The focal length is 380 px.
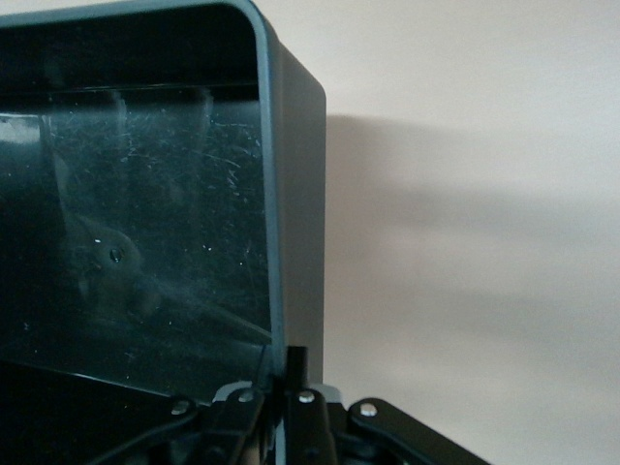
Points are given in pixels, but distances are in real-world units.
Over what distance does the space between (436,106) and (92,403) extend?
327 millimetres

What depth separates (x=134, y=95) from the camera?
0.741ft

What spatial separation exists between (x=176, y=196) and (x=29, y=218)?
0.407 ft

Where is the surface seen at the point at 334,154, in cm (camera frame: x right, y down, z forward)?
(1.7, -6.2, 29.3)

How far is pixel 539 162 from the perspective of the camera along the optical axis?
0.277m

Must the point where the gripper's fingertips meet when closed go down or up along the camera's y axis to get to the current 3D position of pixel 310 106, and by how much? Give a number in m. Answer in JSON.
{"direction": "up", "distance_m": 0.113}

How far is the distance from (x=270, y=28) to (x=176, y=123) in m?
0.137

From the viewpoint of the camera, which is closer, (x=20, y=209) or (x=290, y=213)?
(x=290, y=213)

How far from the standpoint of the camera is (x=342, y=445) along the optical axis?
0.106m

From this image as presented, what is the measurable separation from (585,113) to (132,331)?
36.2cm

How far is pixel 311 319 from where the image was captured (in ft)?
0.572

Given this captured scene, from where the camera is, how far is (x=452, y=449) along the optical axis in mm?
93

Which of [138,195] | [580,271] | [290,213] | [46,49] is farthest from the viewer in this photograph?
[580,271]

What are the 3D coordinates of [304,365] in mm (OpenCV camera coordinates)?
(-3, 50, 141)

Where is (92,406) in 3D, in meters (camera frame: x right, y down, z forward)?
(-0.154, 0.121, 0.260)

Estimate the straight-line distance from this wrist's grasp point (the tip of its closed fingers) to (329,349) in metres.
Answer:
0.185

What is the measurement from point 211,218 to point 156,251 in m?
0.050

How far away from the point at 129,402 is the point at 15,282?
12.9 cm

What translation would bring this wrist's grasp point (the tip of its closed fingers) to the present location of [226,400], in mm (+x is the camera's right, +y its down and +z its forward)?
(-16, -7, -47)

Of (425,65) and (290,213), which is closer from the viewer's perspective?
(290,213)

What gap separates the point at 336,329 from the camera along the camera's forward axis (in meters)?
0.335

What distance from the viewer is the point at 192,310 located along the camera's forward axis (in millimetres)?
256

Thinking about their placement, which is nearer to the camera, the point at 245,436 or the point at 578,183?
the point at 245,436

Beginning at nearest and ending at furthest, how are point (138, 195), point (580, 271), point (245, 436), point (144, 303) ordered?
point (245, 436)
point (138, 195)
point (144, 303)
point (580, 271)

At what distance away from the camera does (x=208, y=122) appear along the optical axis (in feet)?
0.721

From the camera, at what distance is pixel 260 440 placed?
0.114 m

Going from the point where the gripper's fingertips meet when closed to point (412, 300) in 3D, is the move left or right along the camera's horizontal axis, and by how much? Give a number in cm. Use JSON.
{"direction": "right", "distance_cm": 9.6}
